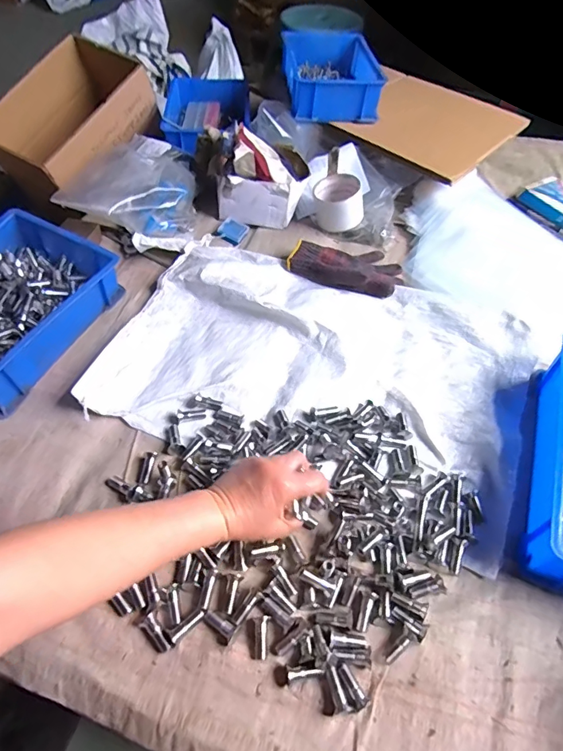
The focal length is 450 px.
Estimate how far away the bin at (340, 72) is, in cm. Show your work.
Edge pixels: (284, 77), (386, 77)
Actual size ≈ 20.6 cm
Size in pixels = 386 - 284 = 102 px
Depth = focal length · actual size / size in pixels = 450 · 20.6 / 102 = 90.9 cm
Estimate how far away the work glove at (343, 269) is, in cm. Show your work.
Edge pixels: (285, 257), (402, 283)
Actual size ≈ 18.9 cm
Size in pixels = √((402 - 285)² + (283 - 257)²) = 120 px
Depth = focal length · actual size / size in pixels = 450 · 18.9 / 120 = 70.9 cm
